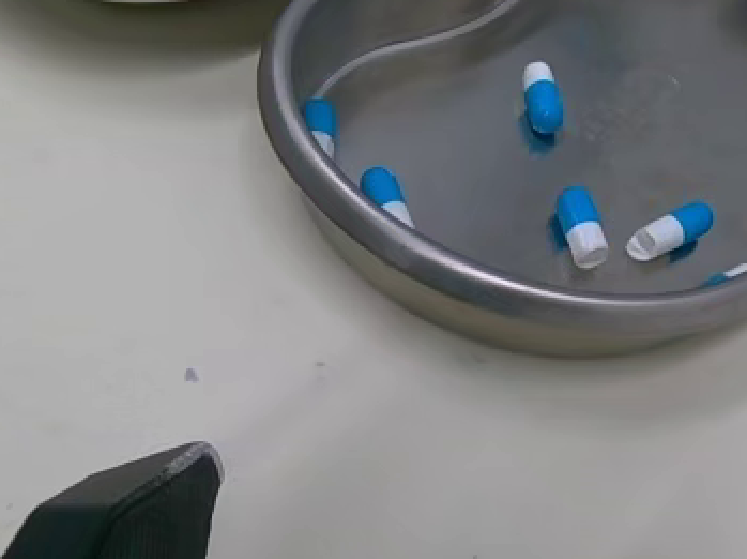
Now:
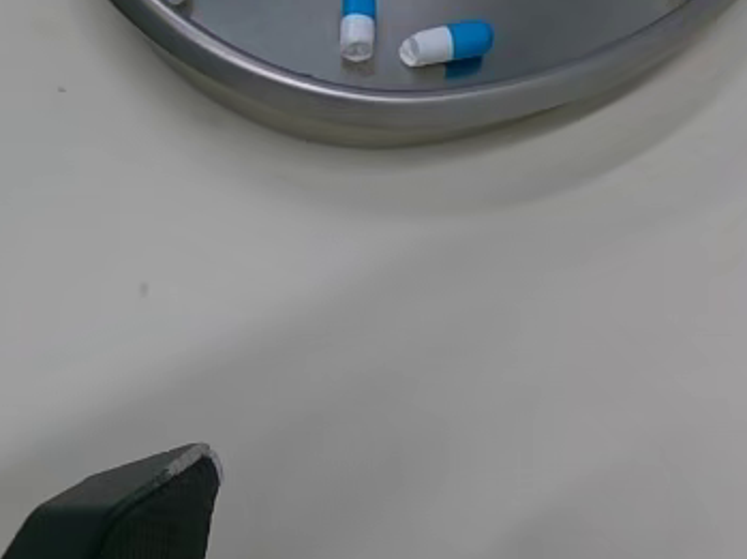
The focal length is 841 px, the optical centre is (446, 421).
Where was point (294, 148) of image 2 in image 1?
[564, 367]
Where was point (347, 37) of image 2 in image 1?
[582, 246]
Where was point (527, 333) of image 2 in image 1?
out of view
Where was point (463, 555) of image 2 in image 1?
out of view
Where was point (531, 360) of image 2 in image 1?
out of view
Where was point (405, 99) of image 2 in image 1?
[703, 292]
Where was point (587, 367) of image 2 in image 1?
out of view
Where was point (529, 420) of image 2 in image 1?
out of view
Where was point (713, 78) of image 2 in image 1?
out of view
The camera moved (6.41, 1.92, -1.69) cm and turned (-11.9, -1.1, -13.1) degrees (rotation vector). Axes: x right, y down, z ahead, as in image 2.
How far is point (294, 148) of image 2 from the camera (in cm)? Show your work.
Same point in image 1: (564, 367)
Lens distortion: small
With the camera's turn undone = (564, 367) rotated by (11.9, 1.1, 13.1) degrees = (614, 219)
Parallax in x = 614 − 294 = 320 px
Pixels from centre = 614 − 446 = 168 px
Depth = (focal length × move right − pixels from centre × move ahead) / parallax = (841 × 6.41 − 168 × (-1.69)) / 320 = (5390.81 − (-283.92)) / 320 = 5674.73 / 320 = 17.7 cm
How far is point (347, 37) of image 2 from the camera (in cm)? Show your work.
Same point in image 1: (582, 246)
Lens distortion: small
With the camera's turn undone = (582, 246) rotated by (11.9, 1.1, 13.1) degrees = (667, 94)
Parallax in x = 667 − 347 = 320 px
Pixels from centre = 667 − 446 = 221 px
Depth = (focal length × move right − pixels from centre × move ahead) / parallax = (841 × 6.41 − 221 × (-1.69)) / 320 = (5390.81 − (-373.49)) / 320 = 5764.3 / 320 = 18.0 cm
